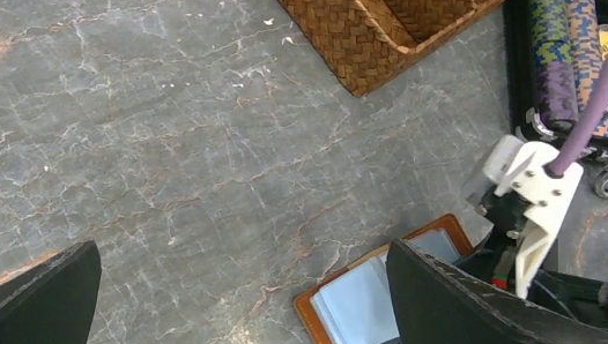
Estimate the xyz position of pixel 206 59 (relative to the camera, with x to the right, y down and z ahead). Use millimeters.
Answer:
(-86, -98, 432)

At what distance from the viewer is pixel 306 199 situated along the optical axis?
42.6cm

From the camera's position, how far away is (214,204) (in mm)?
392

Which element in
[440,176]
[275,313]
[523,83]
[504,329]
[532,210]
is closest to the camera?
[504,329]

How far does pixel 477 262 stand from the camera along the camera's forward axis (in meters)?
0.351

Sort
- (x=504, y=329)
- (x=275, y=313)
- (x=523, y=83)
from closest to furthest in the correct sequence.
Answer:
(x=504, y=329) → (x=275, y=313) → (x=523, y=83)

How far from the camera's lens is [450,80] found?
21.14 inches

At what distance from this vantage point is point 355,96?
0.481 metres

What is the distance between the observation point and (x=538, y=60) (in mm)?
548

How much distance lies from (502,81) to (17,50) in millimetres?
475

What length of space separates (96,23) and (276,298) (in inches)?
10.57

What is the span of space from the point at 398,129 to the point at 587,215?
22.9 cm

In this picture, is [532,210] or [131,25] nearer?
[532,210]

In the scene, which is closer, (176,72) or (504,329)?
(504,329)

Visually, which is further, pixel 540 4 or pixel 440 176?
pixel 540 4

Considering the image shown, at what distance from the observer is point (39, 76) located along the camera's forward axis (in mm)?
370

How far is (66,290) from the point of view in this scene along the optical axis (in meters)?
0.114

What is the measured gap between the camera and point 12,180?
33.7 cm

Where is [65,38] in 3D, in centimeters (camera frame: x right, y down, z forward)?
(-19.2, -10.8, 38.8)

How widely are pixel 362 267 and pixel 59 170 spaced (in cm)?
24.8

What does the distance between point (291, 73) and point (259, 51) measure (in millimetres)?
35

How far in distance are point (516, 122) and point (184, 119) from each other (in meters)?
0.343

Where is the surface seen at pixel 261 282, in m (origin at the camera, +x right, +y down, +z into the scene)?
(-0.034, 0.086, 0.386)
